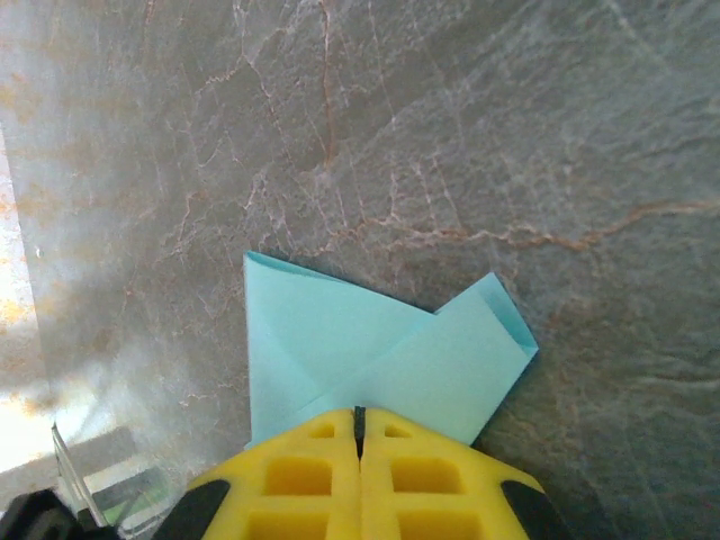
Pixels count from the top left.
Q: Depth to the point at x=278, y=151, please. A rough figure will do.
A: 0.11 m
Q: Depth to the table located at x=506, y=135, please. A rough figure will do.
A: 0.06 m
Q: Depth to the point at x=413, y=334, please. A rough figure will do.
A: 0.08 m
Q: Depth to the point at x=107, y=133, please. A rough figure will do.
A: 0.21 m
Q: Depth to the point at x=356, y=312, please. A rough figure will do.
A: 0.09 m
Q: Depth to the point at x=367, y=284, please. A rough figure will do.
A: 0.09 m
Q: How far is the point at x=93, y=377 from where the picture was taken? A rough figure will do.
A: 0.33 m
